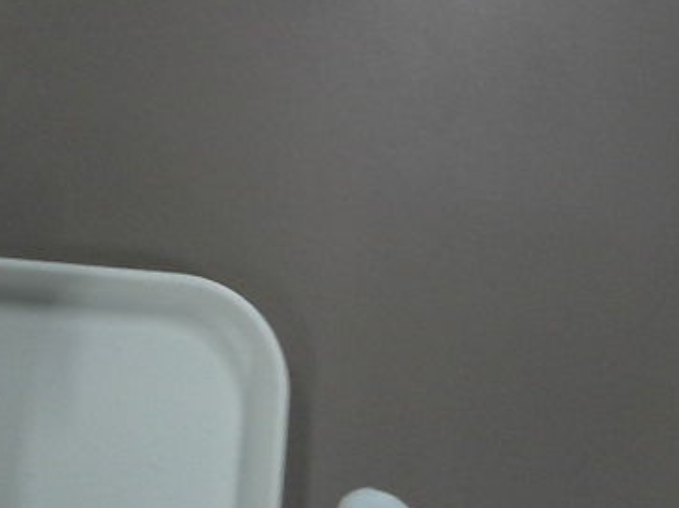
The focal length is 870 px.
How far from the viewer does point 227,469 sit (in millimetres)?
257

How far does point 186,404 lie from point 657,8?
24.8 cm

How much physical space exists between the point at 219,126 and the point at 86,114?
4.1cm

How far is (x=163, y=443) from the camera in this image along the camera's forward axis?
0.825 ft

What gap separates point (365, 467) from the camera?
0.897 ft

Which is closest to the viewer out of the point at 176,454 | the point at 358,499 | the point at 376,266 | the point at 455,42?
the point at 358,499

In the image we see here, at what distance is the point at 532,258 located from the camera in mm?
310

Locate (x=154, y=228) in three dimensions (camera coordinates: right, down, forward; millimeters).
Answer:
(-56, -8, 264)

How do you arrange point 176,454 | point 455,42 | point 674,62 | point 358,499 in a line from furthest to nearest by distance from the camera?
point 674,62, point 455,42, point 176,454, point 358,499

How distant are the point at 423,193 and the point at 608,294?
0.08 m

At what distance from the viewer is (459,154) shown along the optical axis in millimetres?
307

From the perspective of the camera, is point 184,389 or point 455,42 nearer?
point 184,389

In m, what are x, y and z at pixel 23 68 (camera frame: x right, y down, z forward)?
(-0.095, -0.056, 0.258)

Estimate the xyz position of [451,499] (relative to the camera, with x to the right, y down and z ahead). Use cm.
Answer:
(3.6, 7.9, 28.2)

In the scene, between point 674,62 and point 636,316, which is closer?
point 636,316

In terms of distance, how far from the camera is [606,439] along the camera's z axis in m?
0.31

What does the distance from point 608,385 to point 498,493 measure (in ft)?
0.19

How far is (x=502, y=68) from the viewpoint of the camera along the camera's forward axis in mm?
321

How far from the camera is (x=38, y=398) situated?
0.24 metres

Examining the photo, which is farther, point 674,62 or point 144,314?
point 674,62

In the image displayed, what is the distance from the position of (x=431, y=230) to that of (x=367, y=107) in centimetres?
4.8

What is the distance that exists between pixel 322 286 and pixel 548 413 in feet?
0.30

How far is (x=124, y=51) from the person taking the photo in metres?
0.27
